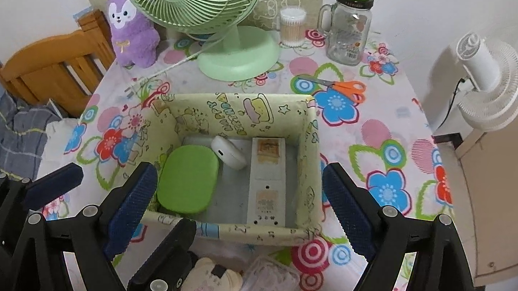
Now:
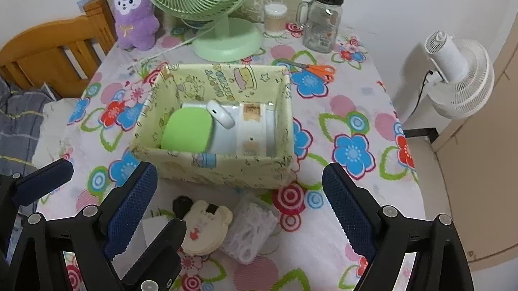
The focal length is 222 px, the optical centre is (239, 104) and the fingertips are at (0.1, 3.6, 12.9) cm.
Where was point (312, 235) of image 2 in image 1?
out of view
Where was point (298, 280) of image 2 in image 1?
out of view
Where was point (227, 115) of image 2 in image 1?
[237, 155]
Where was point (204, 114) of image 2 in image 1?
[208, 154]
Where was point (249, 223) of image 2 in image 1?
[262, 287]
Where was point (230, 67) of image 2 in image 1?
[238, 96]
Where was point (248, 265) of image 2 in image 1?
out of view
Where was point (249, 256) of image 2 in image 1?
out of view
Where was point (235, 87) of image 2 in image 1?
[246, 120]
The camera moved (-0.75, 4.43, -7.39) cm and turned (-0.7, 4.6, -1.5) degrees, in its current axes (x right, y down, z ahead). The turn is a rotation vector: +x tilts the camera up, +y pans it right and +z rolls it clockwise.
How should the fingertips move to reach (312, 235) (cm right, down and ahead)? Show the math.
Match in image 1: out of view, so can't triangulate
Depth by eye ≈ 25.2 cm
Right of the camera ≈ 10.0 cm
Down from the camera ≈ 17.9 cm
Offset = (right, down, depth) - fingertips = (10.0, 17.9, 25.2) - (0.1, 3.6, 12.9) = (9.9, 14.3, 12.3) cm
Is that point where the fingertips would close? no
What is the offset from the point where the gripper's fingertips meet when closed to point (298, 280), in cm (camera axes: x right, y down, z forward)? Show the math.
Match in image 1: out of view, so can't triangulate
Depth by eye ≈ 21.4 cm
Right of the camera ≈ 7.7 cm
Down from the camera ≈ 23.0 cm
Offset = (right, down, depth) - fingertips = (7.7, 23.0, 21.4) - (0.1, 3.6, 12.9) = (7.6, 19.4, 8.5) cm
Is that point where the fingertips would close? no
